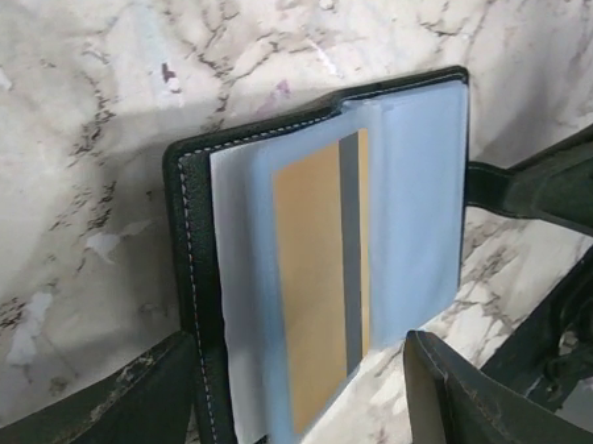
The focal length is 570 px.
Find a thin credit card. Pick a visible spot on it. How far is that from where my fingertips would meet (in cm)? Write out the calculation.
Where the fingertips would meet: at (302, 344), depth ~ 14.9 cm
Thin credit card: at (319, 185), depth ~ 16.2 cm
Forward = object depth - fingertip depth = 16.2 - 14.9 = 1.3 cm
Right of the fingertips ~ 0.4 cm
Down from the fingertips ~ -4.3 cm
Straight-line distance = sqrt(forward**2 + right**2 + down**2) = sqrt(1.3**2 + 0.4**2 + (-4.3)**2) = 4.5 cm
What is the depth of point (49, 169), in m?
0.130
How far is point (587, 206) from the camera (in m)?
0.237
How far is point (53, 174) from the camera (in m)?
0.131
